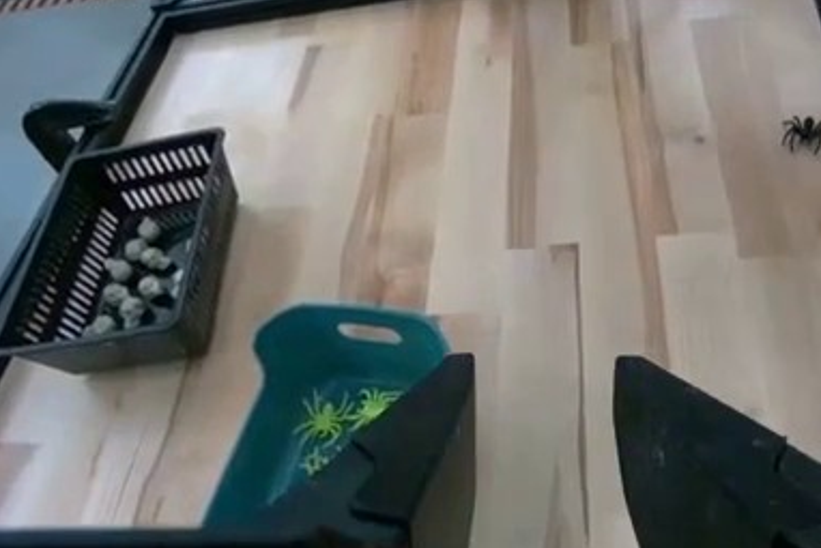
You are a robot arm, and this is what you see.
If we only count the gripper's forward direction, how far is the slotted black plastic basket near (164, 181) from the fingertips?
36.6 cm

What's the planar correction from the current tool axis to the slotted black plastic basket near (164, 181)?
22.9 cm to the left, 5.3 cm down

